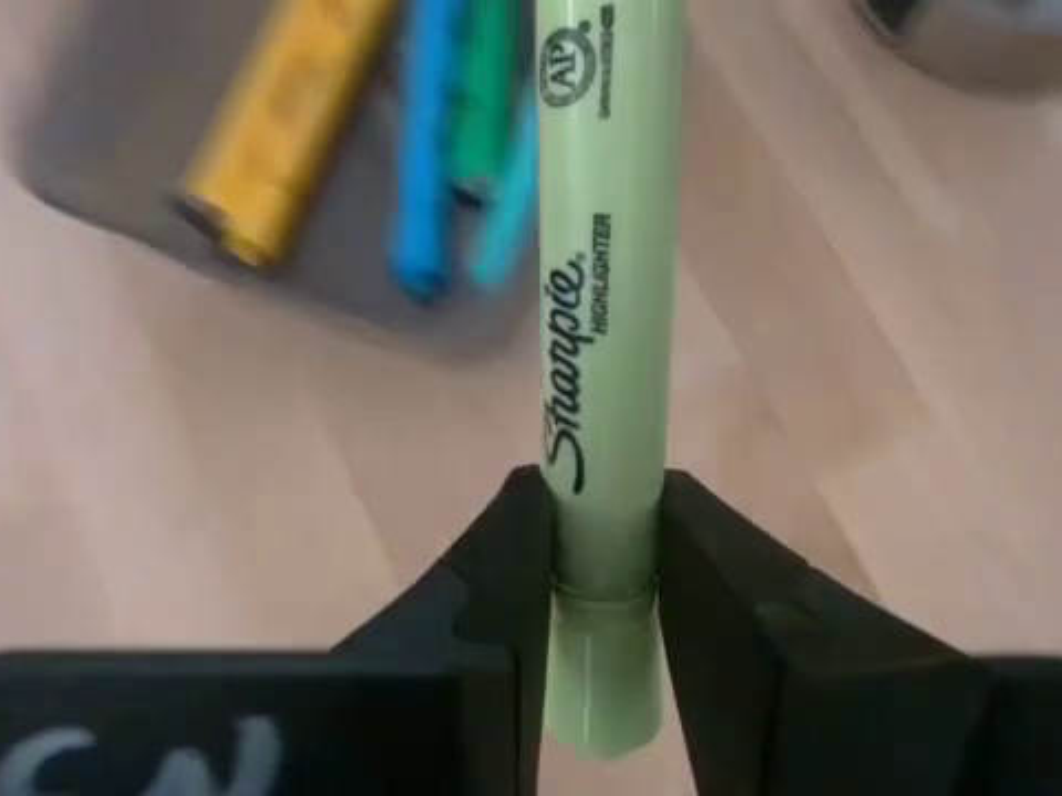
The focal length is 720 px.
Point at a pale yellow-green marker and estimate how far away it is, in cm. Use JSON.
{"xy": [607, 40], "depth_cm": 8.0}
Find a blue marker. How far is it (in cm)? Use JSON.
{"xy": [423, 195], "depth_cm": 26.7}
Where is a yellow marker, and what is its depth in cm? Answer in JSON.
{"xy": [262, 155], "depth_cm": 26.5}
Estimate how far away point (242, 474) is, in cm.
25.4
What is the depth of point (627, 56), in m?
0.081
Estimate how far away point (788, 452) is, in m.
0.255
